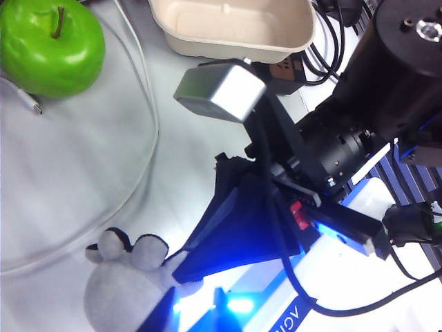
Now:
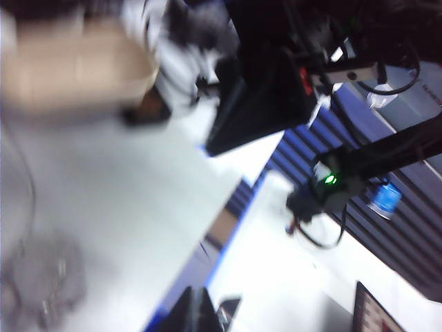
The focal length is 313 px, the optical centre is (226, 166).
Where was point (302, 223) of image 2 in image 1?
[394, 246]
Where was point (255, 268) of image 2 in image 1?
[335, 278]
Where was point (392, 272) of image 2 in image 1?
out of view
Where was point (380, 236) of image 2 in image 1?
out of view
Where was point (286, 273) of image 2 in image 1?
[363, 294]
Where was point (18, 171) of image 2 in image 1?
[148, 102]
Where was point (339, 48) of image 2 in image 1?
out of view
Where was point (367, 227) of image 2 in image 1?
out of view
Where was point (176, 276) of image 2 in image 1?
hidden
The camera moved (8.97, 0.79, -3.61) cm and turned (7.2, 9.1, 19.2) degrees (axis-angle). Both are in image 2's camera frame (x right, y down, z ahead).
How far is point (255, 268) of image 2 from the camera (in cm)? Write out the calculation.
Match in image 1: (335, 278)
Lens distortion: small
With the camera's turn undone = (335, 278) rotated by (-7.2, -9.1, -19.2) degrees = (323, 282)
Disparity in x = 323 - 255 = 68 px
Pixels from centre = 323 - 226 = 97 px
Depth = (focal length * move right - pixels from centre * move ahead) / disparity = (313 * 8.97 - 97 * (-3.61)) / 68 = (2807.61 - (-350.17)) / 68 = 3157.78 / 68 = 46.4 cm
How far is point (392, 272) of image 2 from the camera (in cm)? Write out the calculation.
Match in image 1: out of view, so can't triangulate
Depth by eye ≈ 65.6 cm
